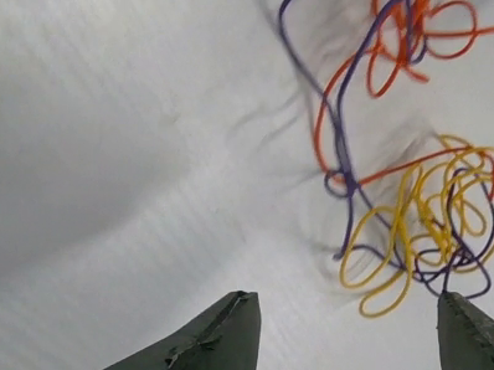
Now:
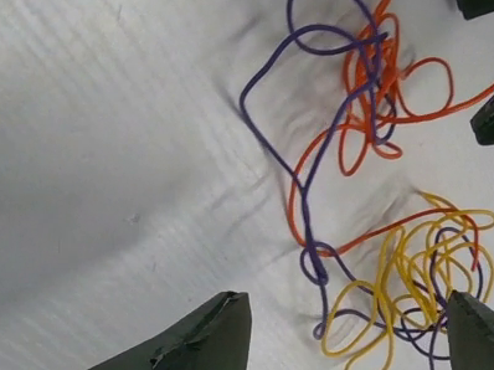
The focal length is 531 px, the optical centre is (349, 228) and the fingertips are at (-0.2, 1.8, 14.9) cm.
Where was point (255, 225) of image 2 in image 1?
[283, 144]
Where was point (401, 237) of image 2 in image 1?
[418, 177]
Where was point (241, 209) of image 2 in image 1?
[271, 125]
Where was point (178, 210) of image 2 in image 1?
[211, 117]
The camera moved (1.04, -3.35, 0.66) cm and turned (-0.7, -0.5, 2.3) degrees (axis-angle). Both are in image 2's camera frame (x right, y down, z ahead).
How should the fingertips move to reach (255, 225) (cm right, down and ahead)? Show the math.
Same point in image 1: (283, 144)
Lens distortion: small
Without the rotation = (283, 144) rotated by (0.7, 0.5, -2.3) degrees = (284, 140)
Shift in y = 140 − 225 = -85 px
Pixels from centre = 140 − 228 = -88 px
Depth = (focal length × move down − pixels from centre × move ahead) ÷ shift = (531 × (-3.35) − (-88) × 0.66) ÷ (-85) = (-1778.85 − (-58.08)) ÷ (-85) = -1720.77 ÷ (-85) = 20.2 cm
Right of the camera = (x − centre x) × depth ÷ focal length = (255 − 349) × 20.2 ÷ 531 = -3.6 cm
Down from the camera = (y − centre y) × depth ÷ focal length = (225 − 228) × 20.2 ÷ 531 = -0.1 cm
From the fingertips = (right, down, depth) − fingertips = (-3.6, -0.1, 20.2) − (-0.2, 1.8, 14.9) = (-3.4, -1.9, 5.3) cm
Between the fingers? no
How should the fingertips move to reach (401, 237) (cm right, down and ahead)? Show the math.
Same point in image 1: (418, 177)
Lens distortion: small
Without the rotation = (418, 177) rotated by (0.7, 0.5, -2.3) degrees = (421, 168)
Shift in y = 168 − 237 = -69 px
Pixels from centre = 168 − 228 = -60 px
Depth = (focal length × move down − pixels from centre × move ahead) ÷ shift = (531 × (-3.35) − (-60) × 0.66) ÷ (-69) = (-1778.85 − (-39.6)) ÷ (-69) = -1739.25 ÷ (-69) = 25.2 cm
Right of the camera = (x − centre x) × depth ÷ focal length = (401 − 349) × 25.2 ÷ 531 = 2.5 cm
Down from the camera = (y − centre y) × depth ÷ focal length = (237 − 228) × 25.2 ÷ 531 = 0.4 cm
From the fingertips = (right, down, depth) − fingertips = (2.5, 0.4, 25.2) − (-0.2, 1.8, 14.9) = (2.7, -1.4, 10.3) cm
Between the fingers? no
